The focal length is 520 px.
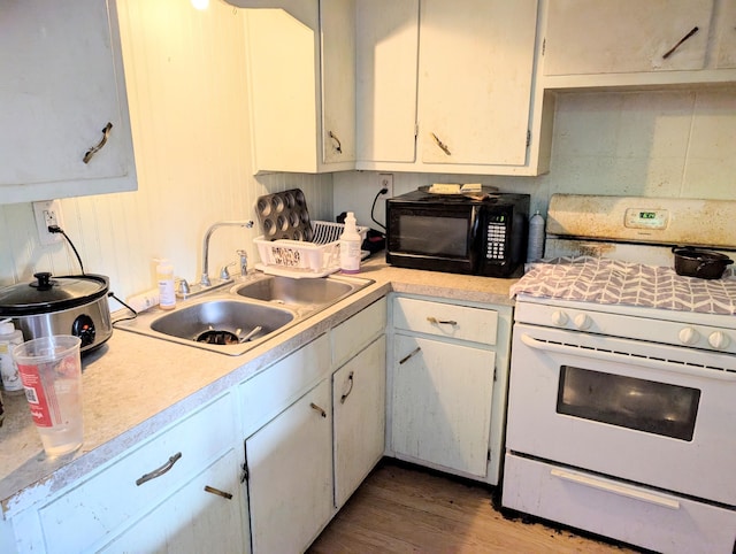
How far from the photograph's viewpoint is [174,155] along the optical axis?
179cm

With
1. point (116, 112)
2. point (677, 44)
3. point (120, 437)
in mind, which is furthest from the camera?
point (677, 44)

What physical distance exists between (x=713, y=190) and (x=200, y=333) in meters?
2.00

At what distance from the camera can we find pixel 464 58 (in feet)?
6.66

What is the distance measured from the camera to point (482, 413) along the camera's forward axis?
6.73 ft

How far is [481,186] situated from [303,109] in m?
0.82

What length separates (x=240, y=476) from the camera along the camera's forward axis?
139 cm

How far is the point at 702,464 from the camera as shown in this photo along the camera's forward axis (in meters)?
1.69

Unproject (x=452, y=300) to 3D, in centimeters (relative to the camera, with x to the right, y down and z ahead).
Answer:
(32, 9, 199)

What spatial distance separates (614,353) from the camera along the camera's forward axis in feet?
5.64

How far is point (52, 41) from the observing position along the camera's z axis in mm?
1125

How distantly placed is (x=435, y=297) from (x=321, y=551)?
101 centimetres

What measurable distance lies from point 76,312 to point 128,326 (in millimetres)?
325

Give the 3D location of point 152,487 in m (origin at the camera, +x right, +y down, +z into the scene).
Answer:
(-0.46, 0.45, 1.12)

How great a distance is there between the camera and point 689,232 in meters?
2.06

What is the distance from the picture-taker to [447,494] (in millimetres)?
2174

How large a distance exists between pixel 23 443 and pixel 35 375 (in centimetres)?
16

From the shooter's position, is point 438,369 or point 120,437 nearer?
point 120,437

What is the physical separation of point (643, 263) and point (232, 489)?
1.79 metres

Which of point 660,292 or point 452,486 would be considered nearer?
point 660,292

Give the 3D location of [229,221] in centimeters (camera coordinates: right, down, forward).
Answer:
(-53, -21, 200)

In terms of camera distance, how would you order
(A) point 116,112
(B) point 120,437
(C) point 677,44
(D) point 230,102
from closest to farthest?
(B) point 120,437 < (A) point 116,112 < (C) point 677,44 < (D) point 230,102

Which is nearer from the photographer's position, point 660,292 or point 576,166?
point 660,292
